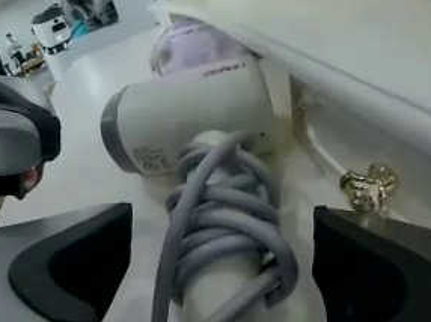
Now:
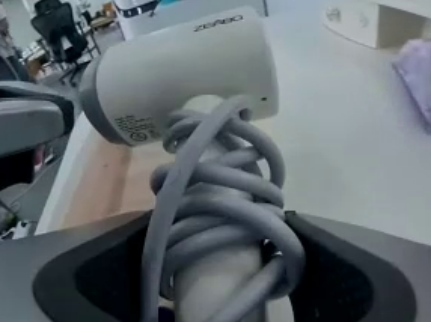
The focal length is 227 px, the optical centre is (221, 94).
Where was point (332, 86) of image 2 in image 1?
[135, 70]
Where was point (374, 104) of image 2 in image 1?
[149, 73]
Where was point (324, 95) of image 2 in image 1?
[127, 76]
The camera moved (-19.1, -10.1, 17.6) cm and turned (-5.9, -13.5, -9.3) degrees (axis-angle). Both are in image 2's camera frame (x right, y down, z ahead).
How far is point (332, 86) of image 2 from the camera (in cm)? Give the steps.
In image 1: (135, 70)
Lens distortion: too large to triangulate
Estimated depth ~ 27.0 cm
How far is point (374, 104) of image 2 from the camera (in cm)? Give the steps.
In image 1: (149, 73)
Lens distortion: too large to triangulate
Estimated depth ~ 22.3 cm
